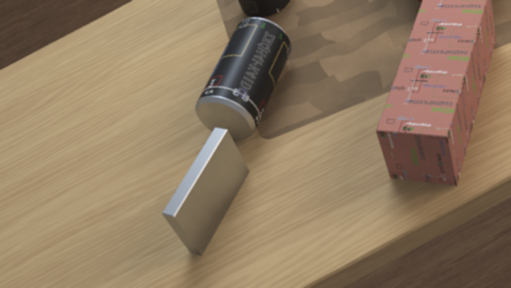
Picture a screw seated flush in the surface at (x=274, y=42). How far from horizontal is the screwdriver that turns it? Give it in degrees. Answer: 33 deg
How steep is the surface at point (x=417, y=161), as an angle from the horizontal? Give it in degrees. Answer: 90 deg
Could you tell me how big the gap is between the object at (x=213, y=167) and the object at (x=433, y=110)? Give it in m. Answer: 0.143 metres
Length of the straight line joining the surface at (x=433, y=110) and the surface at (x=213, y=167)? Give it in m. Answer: 0.204 metres
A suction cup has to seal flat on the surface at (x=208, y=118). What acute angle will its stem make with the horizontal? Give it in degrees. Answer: 0 deg
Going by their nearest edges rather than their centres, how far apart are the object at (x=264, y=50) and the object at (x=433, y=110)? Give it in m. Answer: 0.143 metres
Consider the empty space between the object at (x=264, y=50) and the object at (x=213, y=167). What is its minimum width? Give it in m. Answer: 0.034 metres
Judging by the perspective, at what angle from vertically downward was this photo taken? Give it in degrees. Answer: 45 deg
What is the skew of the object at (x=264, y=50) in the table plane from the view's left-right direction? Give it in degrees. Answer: 68 deg
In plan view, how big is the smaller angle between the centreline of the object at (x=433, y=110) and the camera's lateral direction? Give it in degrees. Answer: 68 deg
